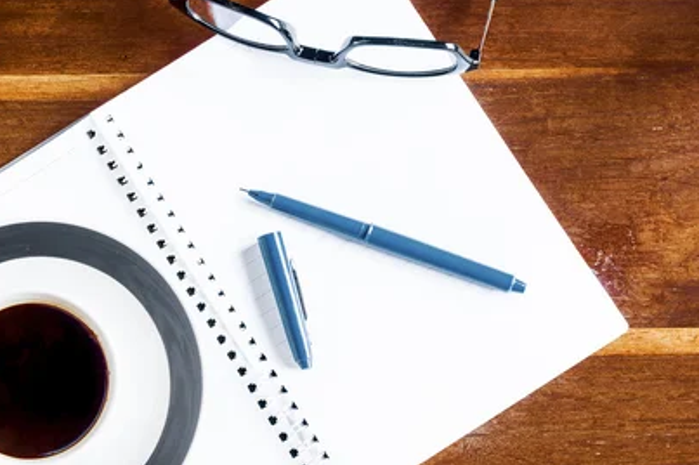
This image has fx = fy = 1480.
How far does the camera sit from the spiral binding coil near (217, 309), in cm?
67.9
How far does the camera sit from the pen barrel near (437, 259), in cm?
67.8
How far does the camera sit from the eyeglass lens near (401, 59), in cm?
69.2
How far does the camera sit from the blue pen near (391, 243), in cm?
67.7
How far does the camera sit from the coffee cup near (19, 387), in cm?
63.5
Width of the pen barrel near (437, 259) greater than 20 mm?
No.
